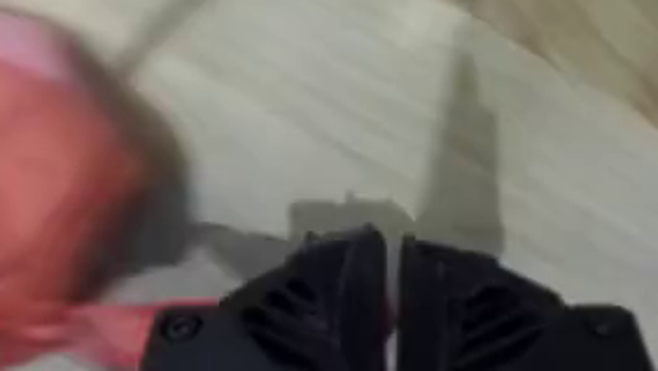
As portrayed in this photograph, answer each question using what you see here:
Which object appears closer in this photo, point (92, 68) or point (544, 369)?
point (544, 369)

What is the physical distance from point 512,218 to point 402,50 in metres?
0.052

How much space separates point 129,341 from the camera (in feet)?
0.766

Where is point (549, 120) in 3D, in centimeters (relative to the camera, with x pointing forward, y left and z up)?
(21.5, -5.6, 1.7)

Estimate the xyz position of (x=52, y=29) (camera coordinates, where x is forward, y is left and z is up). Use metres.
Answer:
(0.220, 0.069, 0.039)

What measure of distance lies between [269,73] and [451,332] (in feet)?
0.283

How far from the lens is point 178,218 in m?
0.230

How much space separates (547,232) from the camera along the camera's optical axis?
0.222 m

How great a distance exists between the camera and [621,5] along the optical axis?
0.207 meters

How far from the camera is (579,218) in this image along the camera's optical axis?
0.220 m

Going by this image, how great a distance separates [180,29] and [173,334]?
87 mm

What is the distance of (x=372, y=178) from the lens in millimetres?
222

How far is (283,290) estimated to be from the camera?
0.173 metres

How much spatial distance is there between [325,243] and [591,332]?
2.32 inches

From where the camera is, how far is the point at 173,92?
22.1cm

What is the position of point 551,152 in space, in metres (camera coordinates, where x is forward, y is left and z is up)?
(0.217, -0.057, 0.008)

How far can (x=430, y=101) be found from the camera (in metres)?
0.216

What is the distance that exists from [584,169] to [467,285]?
6.1 centimetres

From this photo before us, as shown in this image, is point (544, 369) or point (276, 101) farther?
point (276, 101)

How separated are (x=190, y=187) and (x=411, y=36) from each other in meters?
0.070
